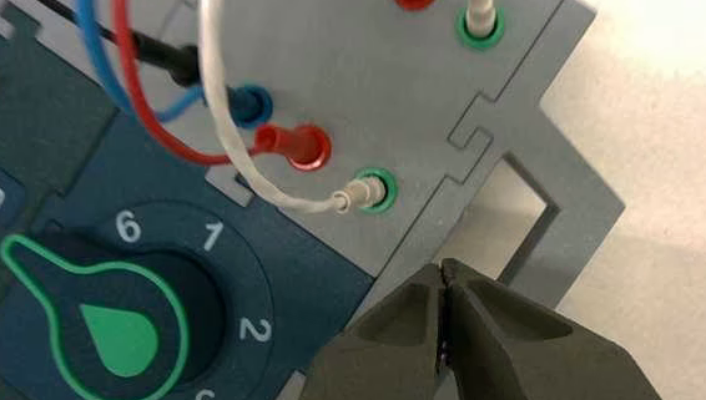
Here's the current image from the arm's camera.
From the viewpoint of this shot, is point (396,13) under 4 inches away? nope
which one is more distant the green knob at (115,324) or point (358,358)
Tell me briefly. The green knob at (115,324) is the more distant one.
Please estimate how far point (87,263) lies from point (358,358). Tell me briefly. Around 4.3 inches.
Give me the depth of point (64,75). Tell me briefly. That's 7.1 inches.
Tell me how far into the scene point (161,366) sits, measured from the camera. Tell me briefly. About 6.0 inches.
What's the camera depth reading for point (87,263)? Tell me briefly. Depth: 6.3 inches.
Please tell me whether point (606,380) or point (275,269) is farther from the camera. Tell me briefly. Point (275,269) is deeper.
